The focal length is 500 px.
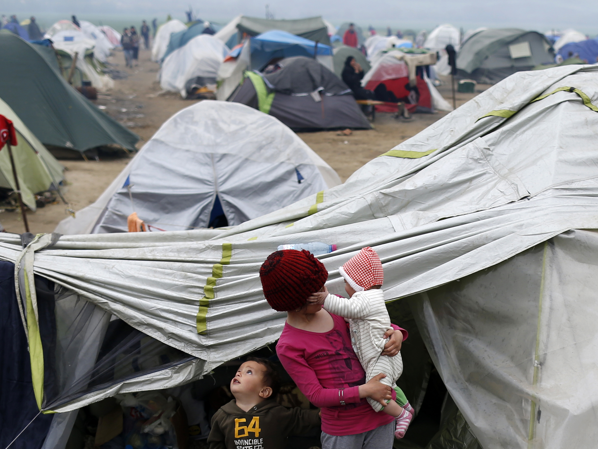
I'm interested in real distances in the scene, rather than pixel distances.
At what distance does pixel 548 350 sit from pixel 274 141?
428 centimetres

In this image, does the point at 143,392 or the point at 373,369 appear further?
the point at 143,392

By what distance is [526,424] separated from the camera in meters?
2.07

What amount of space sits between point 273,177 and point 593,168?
353cm

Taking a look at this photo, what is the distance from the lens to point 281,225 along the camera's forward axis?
304 centimetres

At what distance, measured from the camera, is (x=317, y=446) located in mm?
2635

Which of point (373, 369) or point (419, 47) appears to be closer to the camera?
point (373, 369)

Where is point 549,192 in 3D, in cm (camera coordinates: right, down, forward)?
(123, -16, 248)

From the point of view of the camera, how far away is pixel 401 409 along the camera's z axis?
6.76 feet

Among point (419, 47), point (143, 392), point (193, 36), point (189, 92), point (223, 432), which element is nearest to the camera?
point (223, 432)

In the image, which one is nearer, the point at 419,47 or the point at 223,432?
the point at 223,432

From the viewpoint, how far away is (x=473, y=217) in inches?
97.7

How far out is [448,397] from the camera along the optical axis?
289 cm

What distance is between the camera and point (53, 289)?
2.68m

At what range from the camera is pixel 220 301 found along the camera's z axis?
8.66ft

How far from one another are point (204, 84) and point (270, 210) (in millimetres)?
13318

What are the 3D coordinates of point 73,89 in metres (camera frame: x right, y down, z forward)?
(-4.46, -2.66, 9.92)

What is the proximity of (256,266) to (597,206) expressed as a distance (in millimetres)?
1681

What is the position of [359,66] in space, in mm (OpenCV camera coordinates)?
(1591, -4158, 13281)

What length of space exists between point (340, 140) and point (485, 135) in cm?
862

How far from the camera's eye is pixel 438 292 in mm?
2531

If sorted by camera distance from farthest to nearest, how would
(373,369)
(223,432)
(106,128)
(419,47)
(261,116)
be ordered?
(419,47) > (106,128) > (261,116) > (223,432) > (373,369)

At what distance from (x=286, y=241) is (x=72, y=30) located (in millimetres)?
23757
